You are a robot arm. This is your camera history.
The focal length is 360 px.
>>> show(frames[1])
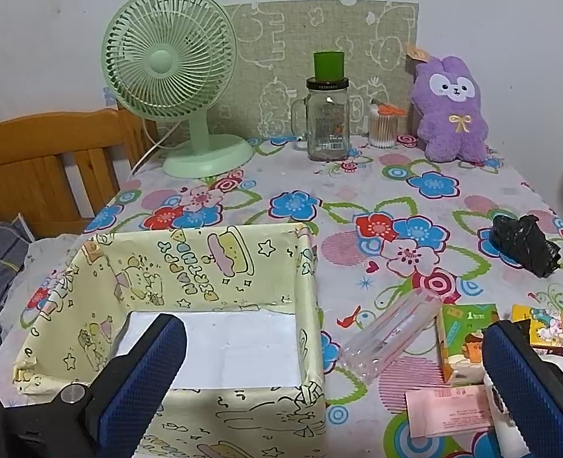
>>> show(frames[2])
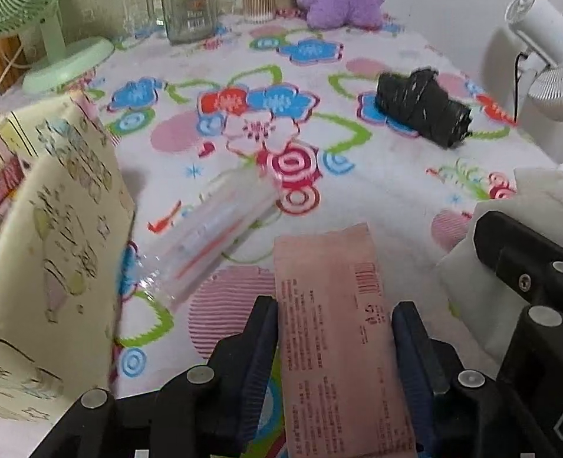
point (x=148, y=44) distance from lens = 50.6cm.
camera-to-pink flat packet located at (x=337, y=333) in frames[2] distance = 11.5cm.
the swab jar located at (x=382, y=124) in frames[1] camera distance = 64.1cm.
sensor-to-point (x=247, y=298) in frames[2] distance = 19.8cm.
